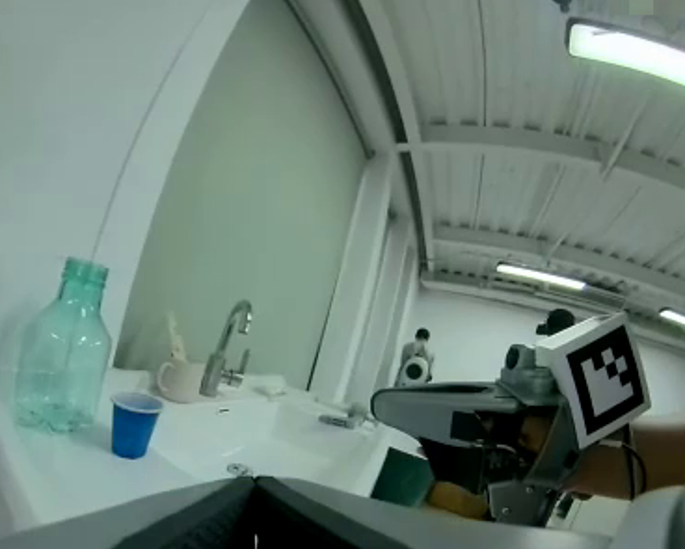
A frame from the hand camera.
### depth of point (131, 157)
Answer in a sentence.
That's 43.5 cm.

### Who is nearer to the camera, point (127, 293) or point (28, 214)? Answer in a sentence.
Point (28, 214) is in front.

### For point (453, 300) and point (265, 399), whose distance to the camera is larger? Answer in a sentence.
Point (453, 300) lies farther out.

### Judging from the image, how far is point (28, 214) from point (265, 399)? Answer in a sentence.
I get 76.0 cm.

